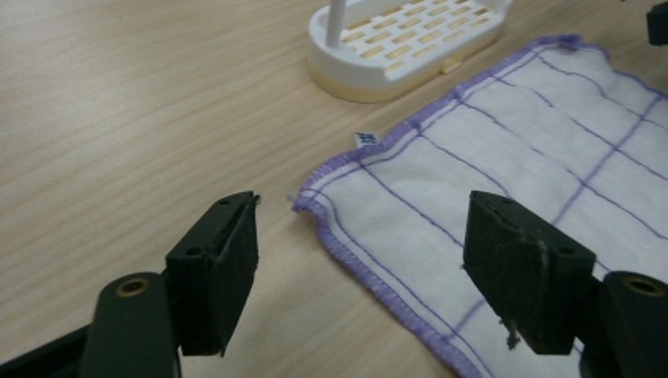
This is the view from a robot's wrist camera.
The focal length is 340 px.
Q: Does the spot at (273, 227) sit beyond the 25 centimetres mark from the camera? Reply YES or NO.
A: NO
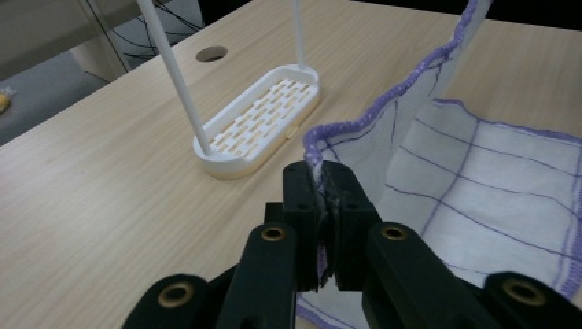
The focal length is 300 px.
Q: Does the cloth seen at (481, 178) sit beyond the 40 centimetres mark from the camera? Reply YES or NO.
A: NO
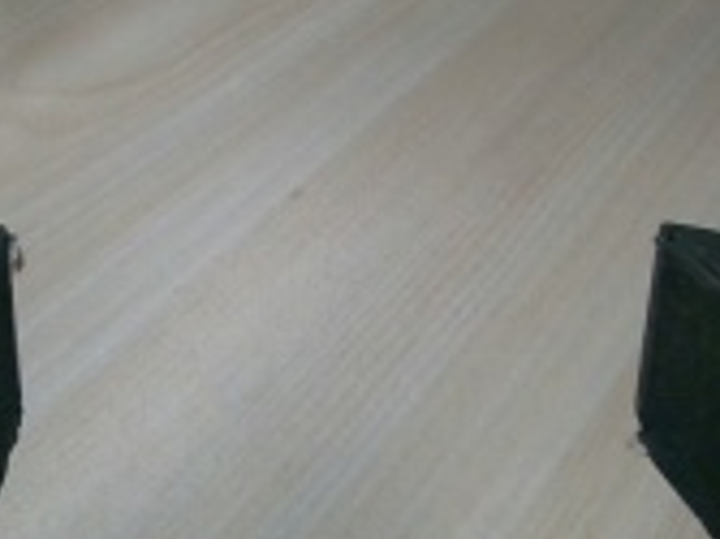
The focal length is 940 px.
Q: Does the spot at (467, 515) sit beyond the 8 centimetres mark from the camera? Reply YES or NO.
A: YES
